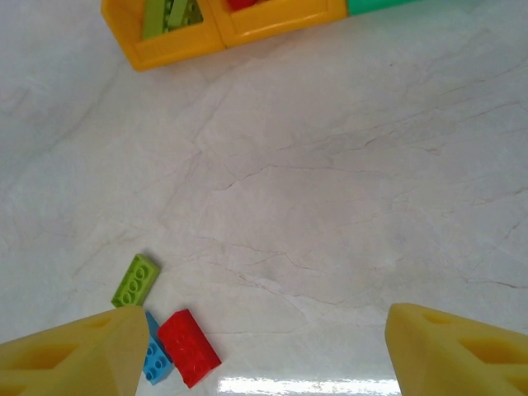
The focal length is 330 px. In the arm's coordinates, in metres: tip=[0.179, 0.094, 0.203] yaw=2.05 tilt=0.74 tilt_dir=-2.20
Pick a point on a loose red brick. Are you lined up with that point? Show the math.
Loose red brick: at (190, 349)
Spot straight below the gripper: (354, 281)
Gap right in the image: about -0.149 m
Gap up in the image: about -0.063 m
Image right, in the arm's axes = (cos(yaw), sin(yaw)) = (cos(2.05), sin(2.05)) = (-0.461, 0.887)
Image up, in the arm's axes = (-sin(yaw), cos(yaw)) = (-0.887, -0.461)
Move = gap right * image right + gap up * image up = -0.149 * (-0.461, 0.887) + (-0.063) * (-0.887, -0.461) = (0.125, -0.103) m
New position = tip + move = (0.179, 0.094) + (0.125, -0.103) = (0.304, -0.009) m
Distance to move = sqrt(0.125^2 + (-0.103)^2) = 0.162 m
Lined up (within 0.02 m)? 0.162 >= 0.02, so no
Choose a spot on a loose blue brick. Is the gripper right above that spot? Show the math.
Loose blue brick: at (155, 360)
Spot straight below the gripper: (354, 281)
Gap right in the image: about -0.189 m
Gap up in the image: about -0.077 m
Image right, in the arm's axes = (cos(yaw), sin(yaw)) = (cos(2.05), sin(2.05)) = (-0.461, 0.887)
Image up, in the arm's axes = (-sin(yaw), cos(yaw)) = (-0.887, -0.461)
Move = gap right * image right + gap up * image up = -0.189 * (-0.461, 0.887) + (-0.077) * (-0.887, -0.461) = (0.155, -0.132) m
New position = tip + move = (0.179, 0.094) + (0.155, -0.132) = (0.334, -0.038) m
Distance to move = sqrt(0.155^2 + (-0.132)^2) = 0.204 m
Lined up (within 0.02 m)? 0.204 >= 0.02, so no
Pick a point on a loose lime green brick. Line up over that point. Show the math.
Loose lime green brick: at (136, 281)
Spot straight below the gripper: (354, 281)
Gap right in the image: about -0.227 m
Gap up in the image: about -0.004 m
Image right, in the arm's axes = (cos(yaw), sin(yaw)) = (cos(2.05), sin(2.05)) = (-0.461, 0.887)
Image up, in the arm's axes = (-sin(yaw), cos(yaw)) = (-0.887, -0.461)
Move = gap right * image right + gap up * image up = -0.227 * (-0.461, 0.887) + (-0.004) * (-0.887, -0.461) = (0.108, -0.200) m
New position = tip + move = (0.179, 0.094) + (0.108, -0.200) = (0.287, -0.106) m
Distance to move = sqrt(0.108^2 + (-0.200)^2) = 0.227 m
Lined up already (within 0.02 m)? 0.227 >= 0.02, so no
